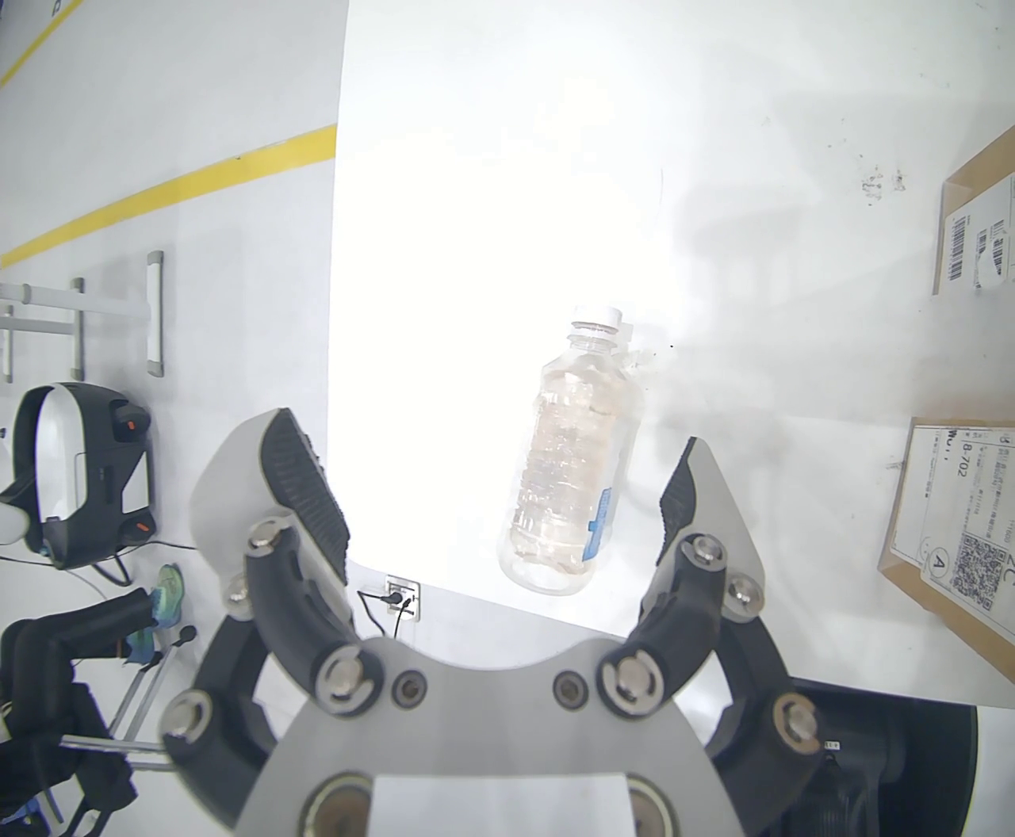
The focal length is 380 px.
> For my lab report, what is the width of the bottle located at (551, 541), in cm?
Around 6.4 cm, I'd say.
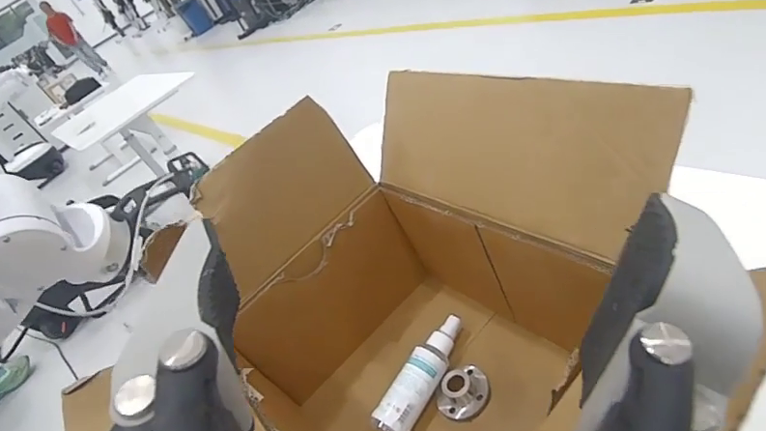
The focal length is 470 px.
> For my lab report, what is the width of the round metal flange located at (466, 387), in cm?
Around 5.0 cm, I'd say.
